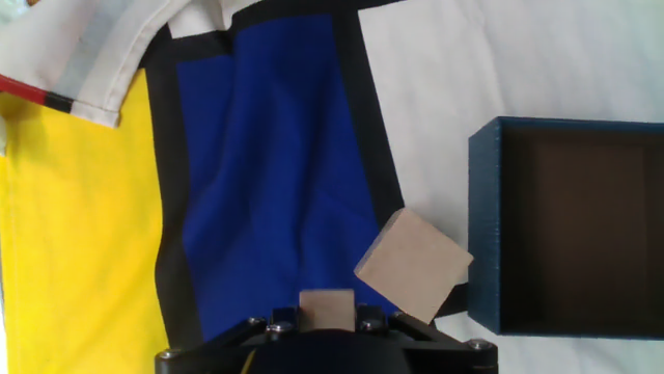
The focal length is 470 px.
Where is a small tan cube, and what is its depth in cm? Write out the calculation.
Position in the image: (413, 264)
Edge pixels: (377, 238), (449, 291)
Apparent size = sqrt((449 - 377)^2 + (291 - 238)^2) = 89 px
Actual size: about 6.1 cm
Distance from the camera = focal length * actual size / apparent size = 470 * 6.1 / 89 = 32.2 cm
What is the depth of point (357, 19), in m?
0.407
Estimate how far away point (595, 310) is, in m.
0.378
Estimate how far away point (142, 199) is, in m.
0.390
